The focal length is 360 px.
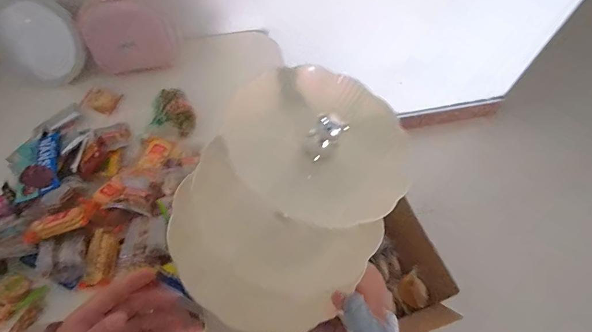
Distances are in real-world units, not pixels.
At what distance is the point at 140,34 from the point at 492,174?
1056 mm

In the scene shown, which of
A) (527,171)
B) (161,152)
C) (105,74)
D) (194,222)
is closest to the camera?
(194,222)

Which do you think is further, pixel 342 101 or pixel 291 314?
pixel 291 314

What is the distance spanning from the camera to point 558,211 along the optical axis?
945mm

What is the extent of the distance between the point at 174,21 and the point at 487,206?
100.2 cm

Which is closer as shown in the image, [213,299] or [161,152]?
[213,299]

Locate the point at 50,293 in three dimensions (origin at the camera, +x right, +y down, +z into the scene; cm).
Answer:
(-37.9, 19.7, 52.5)

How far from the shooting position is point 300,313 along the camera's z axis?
0.377 metres

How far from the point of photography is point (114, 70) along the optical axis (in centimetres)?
74.1

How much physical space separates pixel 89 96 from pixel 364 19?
31.38 inches

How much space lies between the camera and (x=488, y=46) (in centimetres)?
119.7

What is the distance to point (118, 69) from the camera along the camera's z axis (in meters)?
0.744

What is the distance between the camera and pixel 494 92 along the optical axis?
1.319 meters

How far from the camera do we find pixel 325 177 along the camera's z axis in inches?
12.04

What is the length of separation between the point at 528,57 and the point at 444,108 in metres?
0.292

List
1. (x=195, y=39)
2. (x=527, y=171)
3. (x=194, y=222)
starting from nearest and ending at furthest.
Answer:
(x=194, y=222)
(x=195, y=39)
(x=527, y=171)

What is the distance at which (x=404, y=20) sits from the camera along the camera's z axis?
1.141m

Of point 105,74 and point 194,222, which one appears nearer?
point 194,222

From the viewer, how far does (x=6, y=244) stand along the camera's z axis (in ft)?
1.739

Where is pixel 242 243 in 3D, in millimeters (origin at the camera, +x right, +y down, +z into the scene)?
(-59, 86, 386)

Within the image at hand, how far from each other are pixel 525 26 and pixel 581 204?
0.569m

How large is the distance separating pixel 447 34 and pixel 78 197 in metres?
1.139

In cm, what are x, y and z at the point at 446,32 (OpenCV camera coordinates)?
(47.5, -42.5, 117.2)
